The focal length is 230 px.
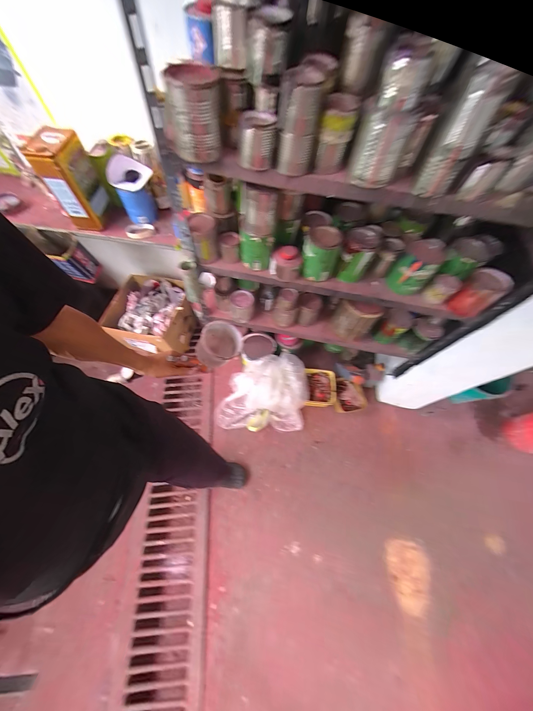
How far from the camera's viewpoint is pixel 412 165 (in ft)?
1.710

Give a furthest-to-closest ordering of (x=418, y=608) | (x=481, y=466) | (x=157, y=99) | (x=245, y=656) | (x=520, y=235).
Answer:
(x=481, y=466), (x=418, y=608), (x=245, y=656), (x=520, y=235), (x=157, y=99)

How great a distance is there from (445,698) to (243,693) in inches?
28.77

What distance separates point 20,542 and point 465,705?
60.77 inches

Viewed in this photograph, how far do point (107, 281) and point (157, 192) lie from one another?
0.828 m

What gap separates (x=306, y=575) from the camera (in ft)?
3.195

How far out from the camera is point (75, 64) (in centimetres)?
69.6

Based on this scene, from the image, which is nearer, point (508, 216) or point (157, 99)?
point (157, 99)

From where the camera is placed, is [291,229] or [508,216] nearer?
[508,216]

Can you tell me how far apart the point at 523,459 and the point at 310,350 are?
48.93 inches

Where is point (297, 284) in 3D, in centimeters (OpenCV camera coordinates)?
(10.2, -23.5, 76.6)

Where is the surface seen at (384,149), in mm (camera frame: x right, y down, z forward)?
(218, -379, 426)

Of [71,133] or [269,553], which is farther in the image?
[269,553]

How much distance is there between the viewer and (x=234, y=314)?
1.002m

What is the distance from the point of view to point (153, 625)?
35.12 inches

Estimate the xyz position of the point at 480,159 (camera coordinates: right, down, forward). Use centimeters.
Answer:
(41.8, -38.3, 45.2)

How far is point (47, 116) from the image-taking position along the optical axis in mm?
825

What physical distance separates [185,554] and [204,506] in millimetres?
186

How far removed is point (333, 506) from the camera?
3.595 feet

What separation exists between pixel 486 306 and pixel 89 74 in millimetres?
1381

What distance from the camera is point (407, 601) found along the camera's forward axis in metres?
0.967

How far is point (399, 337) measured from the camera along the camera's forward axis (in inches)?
38.57

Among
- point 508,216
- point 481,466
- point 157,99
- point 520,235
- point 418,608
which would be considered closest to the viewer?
point 157,99
